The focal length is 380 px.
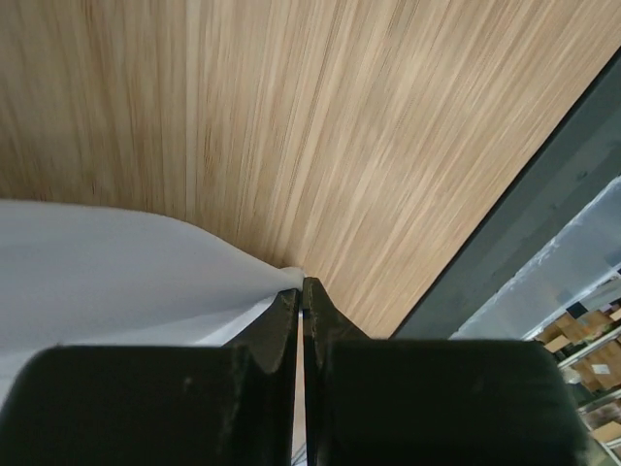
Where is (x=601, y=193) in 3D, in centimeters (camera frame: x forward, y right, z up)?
(26.0, 20.0, 2.9)

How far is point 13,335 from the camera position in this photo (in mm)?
113

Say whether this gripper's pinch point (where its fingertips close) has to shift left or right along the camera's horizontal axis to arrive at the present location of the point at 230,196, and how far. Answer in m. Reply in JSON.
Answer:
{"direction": "left", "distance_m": 0.021}

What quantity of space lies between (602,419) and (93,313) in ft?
16.733

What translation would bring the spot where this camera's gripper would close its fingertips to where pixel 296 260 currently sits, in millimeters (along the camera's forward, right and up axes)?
(10, -3, 8)

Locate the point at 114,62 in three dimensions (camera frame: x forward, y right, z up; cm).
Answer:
(7.3, -3.8, 3.4)

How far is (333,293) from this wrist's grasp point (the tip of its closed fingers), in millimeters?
54

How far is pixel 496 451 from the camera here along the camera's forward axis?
0.029 metres

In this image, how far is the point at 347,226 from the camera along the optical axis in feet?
0.516

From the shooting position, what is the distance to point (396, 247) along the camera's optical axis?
193 millimetres

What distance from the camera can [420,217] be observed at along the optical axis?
181mm

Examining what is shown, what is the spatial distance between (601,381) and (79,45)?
492.8 cm

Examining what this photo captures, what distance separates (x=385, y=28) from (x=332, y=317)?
0.075 m

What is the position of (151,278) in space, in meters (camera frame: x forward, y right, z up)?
(0.122, -0.051, -0.014)

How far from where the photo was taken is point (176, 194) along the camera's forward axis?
104 millimetres

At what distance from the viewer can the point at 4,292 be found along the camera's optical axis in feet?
0.335

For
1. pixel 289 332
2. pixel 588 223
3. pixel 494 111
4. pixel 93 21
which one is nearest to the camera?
pixel 93 21

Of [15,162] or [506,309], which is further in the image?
[506,309]

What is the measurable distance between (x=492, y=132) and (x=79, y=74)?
0.144 metres

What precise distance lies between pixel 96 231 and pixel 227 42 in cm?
5.9

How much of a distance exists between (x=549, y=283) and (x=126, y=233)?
461 mm

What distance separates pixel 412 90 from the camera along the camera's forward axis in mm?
116

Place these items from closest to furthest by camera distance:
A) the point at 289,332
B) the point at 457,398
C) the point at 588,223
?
the point at 457,398 → the point at 289,332 → the point at 588,223

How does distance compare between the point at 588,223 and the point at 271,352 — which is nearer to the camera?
the point at 271,352

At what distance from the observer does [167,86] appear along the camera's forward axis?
81 mm

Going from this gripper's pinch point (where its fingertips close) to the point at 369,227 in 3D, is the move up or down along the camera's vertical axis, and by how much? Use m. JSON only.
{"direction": "up", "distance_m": 0.021}

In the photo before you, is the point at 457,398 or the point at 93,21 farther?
the point at 93,21
